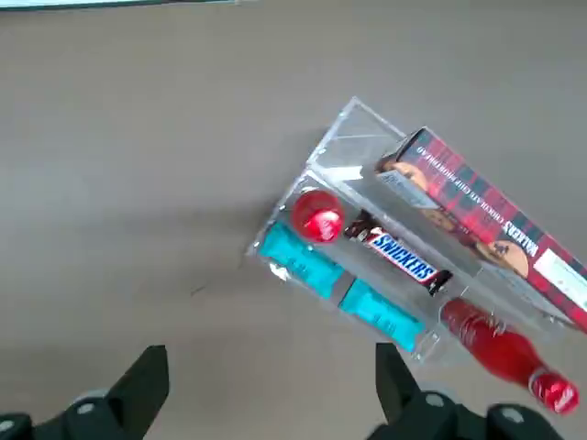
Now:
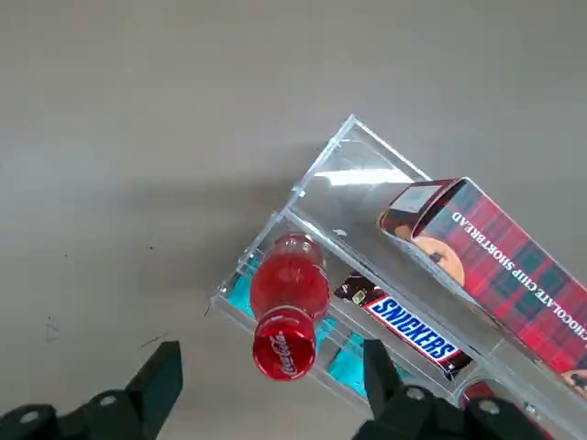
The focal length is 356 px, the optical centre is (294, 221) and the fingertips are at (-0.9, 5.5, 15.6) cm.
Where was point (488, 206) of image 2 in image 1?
[438, 142]
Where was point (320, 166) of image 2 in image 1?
[333, 133]
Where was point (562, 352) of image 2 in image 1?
[488, 230]
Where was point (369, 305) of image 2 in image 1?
[370, 241]
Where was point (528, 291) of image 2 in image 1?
[465, 194]
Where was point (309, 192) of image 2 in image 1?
[328, 150]
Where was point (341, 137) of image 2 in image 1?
[347, 112]
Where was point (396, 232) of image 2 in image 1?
[385, 167]
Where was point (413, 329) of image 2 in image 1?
[403, 257]
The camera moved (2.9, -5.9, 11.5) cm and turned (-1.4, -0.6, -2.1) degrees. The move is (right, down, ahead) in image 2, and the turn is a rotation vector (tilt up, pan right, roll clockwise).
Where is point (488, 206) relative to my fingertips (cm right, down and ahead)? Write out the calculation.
Match in image 1: (438, 142)
Lens distortion: small
Corrected for the turn = (438, 142) rotated by (1.4, 0.6, 2.1) degrees = (446, 138)
Parallax in y = 138 - 206 = -68 px
Pixels from centre = 138 - 221 = -83 px
Depth = (focal length * move down - pixels from centre * move ahead) / parallax = (356 * (-5.9) - (-83) * 11.5) / (-68) = (-2100.4 - (-954.5)) / (-68) = -1145.9 / (-68) = 16.9 cm
Right of the camera = (x - centre x) * depth / focal length = (488 - 294) * 16.9 / 356 = 9.2 cm
Down from the camera = (y - centre y) * depth / focal length = (206 - 221) * 16.9 / 356 = -0.7 cm
Offset = (right, down, depth) - fingertips = (9.2, -0.7, 16.9) - (-0.9, 5.5, 15.6) = (10.1, -6.2, 1.3) cm
Between the fingers? no
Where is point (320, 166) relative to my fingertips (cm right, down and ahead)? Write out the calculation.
Match in image 1: (333, 133)
Lens distortion: small
Corrected for the turn = (333, 133) rotated by (1.4, 0.6, 2.1) degrees = (340, 125)
Parallax in y = 125 - 166 = -41 px
Pixels from centre = 125 - 221 = -96 px
Depth = (focal length * move down - pixels from centre * move ahead) / parallax = (356 * (-5.9) - (-96) * 11.5) / (-41) = (-2100.4 - (-1104)) / (-41) = -996.4 / (-41) = 24.3 cm
Right of the camera = (x - centre x) * depth / focal length = (320 - 294) * 24.3 / 356 = 1.8 cm
Down from the camera = (y - centre y) * depth / focal length = (166 - 221) * 24.3 / 356 = -3.8 cm
Offset = (right, down, depth) - fingertips = (1.8, -3.8, 24.3) - (-0.9, 5.5, 15.6) = (2.7, -9.3, 8.7) cm
Between the fingers? no
